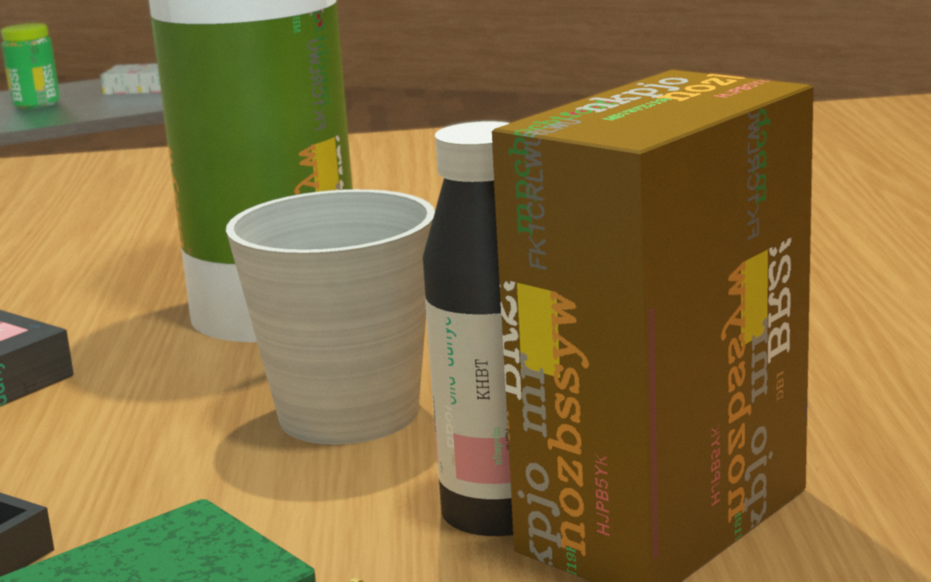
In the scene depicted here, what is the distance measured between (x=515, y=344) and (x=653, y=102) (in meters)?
0.09

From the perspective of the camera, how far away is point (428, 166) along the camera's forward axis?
1.02 meters

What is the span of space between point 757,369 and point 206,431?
0.806 feet

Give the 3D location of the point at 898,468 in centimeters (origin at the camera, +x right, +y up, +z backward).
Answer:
(16.4, -6.7, -57.1)

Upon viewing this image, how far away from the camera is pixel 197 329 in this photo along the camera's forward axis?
753 mm

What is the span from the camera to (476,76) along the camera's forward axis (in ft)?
13.63

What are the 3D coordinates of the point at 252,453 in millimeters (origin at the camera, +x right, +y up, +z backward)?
(-87, -66, -616)

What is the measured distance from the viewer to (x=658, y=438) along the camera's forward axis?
47.6 centimetres

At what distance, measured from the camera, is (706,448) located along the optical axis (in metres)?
0.50

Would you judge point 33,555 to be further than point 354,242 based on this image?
No

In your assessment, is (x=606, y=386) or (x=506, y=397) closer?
(x=606, y=386)

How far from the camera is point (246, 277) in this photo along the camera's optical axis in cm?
60.3

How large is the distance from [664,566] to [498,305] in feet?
0.34

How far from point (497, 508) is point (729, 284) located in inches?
4.64

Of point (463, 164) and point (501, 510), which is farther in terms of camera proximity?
point (501, 510)

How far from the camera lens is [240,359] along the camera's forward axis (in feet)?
2.34

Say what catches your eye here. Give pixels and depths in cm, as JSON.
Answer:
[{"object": "cup", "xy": [337, 308], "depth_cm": 59.0}]

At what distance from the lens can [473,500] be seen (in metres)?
0.54
